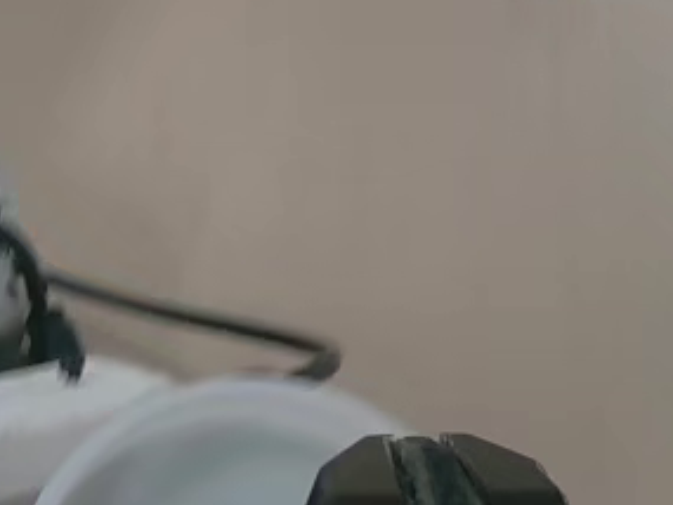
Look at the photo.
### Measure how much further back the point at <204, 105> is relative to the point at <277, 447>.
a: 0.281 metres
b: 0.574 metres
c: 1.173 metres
a

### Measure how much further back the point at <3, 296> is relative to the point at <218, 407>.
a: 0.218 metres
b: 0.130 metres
b

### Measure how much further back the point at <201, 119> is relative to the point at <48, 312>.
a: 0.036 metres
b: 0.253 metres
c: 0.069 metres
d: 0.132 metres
d

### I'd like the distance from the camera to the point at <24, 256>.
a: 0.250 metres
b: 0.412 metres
a

